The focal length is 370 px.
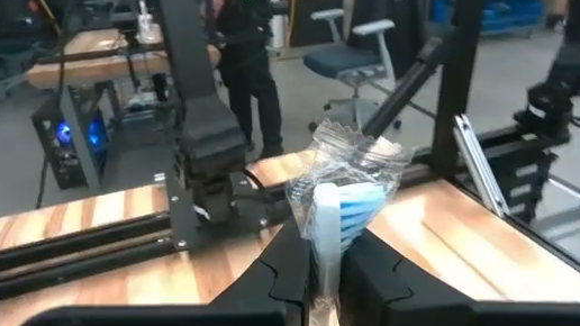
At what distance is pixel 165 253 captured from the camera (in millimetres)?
467

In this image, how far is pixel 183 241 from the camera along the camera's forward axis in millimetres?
456

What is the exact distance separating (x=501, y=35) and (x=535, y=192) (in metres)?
5.045

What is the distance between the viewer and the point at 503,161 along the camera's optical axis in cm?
60.3

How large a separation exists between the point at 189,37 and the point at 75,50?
1571mm

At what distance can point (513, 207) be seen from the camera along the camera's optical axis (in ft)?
2.164

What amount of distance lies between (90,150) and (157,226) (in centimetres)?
141.9

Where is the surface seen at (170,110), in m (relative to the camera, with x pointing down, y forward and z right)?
(-0.379, 2.626, -0.869)

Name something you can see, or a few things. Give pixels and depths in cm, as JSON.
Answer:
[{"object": "table", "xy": [175, 63], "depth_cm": 39.8}]

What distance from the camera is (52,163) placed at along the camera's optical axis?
80.81 inches

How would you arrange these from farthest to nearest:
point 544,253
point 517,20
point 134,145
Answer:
point 517,20 → point 134,145 → point 544,253

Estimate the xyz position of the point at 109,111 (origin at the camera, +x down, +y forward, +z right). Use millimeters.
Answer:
(-368, 2594, -1298)

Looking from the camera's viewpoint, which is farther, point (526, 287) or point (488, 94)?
point (488, 94)

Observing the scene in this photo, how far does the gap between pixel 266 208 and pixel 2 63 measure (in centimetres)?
481.3

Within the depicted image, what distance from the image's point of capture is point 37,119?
199.1 centimetres

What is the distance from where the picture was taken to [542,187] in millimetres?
663

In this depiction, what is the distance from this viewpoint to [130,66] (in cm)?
147.2

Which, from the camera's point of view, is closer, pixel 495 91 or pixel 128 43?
pixel 128 43
